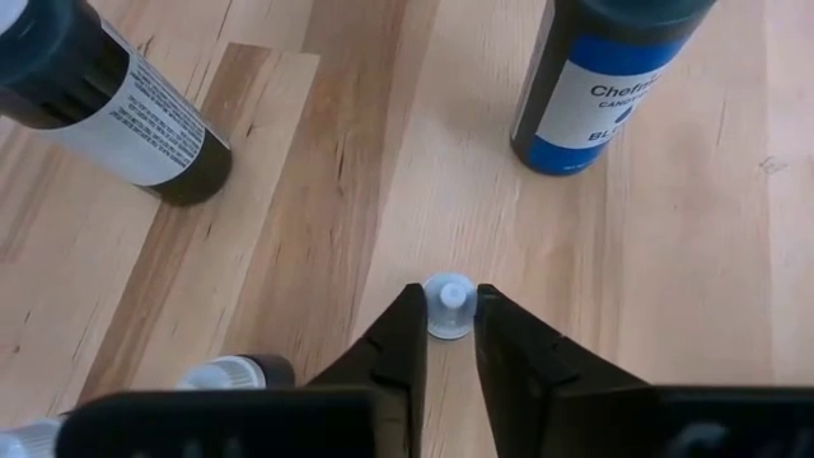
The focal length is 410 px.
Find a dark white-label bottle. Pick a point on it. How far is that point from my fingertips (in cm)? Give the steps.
Where the fingertips would meet: pixel (453, 300), depth ≈ 10.9 cm
Dark white-label bottle: pixel (108, 94), depth ≈ 10.5 cm
Ahead = object depth - fingertip depth = 10.5 - 10.9 = -0.4 cm
Right of the fingertips ≈ -8.9 cm
Down from the fingertips ≈ -5.3 cm
Distance = sqrt(ahead^2 + right^2 + down^2) = sqrt((-0.4)^2 + (-8.9)^2 + (-5.3)^2) = 10.4 cm
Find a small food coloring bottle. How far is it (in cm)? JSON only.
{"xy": [448, 305], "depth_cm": 9.7}
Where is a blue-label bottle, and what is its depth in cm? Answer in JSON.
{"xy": [598, 89], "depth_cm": 10.5}
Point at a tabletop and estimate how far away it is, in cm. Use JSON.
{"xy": [712, 280], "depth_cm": 14.0}
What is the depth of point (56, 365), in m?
0.145
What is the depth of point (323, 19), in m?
0.183
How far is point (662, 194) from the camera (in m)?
0.150
